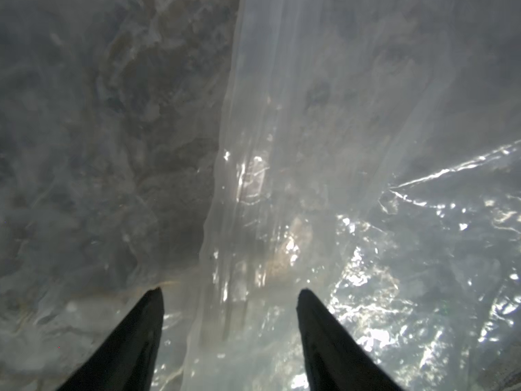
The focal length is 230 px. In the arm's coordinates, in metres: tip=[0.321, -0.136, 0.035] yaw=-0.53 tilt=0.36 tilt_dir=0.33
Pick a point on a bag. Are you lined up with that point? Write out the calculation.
Bag: at (297, 157)
Spot straight below the gripper: (222, 274)
Error right in the image ~ 0.038 m
Error up in the image ~ 0.054 m
Image right, in the arm's axes = (cos(yaw), sin(yaw)) = (cos(-0.53), sin(-0.53)) = (0.863, -0.506)
Image up, in the arm's axes = (-sin(yaw), cos(yaw)) = (0.506, 0.863)
Move = error right * image right + error up * image up = 0.038 * (0.863, -0.506) + 0.054 * (0.506, 0.863) = (0.060, 0.027) m
Target = tip + move = (0.321, -0.136) + (0.060, 0.027) = (0.381, -0.109) m
Length of the move = sqrt(0.060**2 + 0.027**2) = 0.066 m
Lined up (within 0.02 m)? 0.066 >= 0.02, so no
